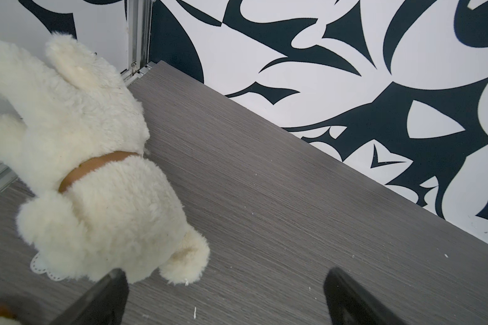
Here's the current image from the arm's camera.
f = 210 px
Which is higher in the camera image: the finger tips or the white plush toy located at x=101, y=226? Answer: The white plush toy located at x=101, y=226
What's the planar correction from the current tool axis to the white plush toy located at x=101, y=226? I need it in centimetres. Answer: Left: 8.9 cm; down: 2.1 cm
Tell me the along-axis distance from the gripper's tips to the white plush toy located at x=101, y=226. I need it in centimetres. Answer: Roughly 5.7 cm
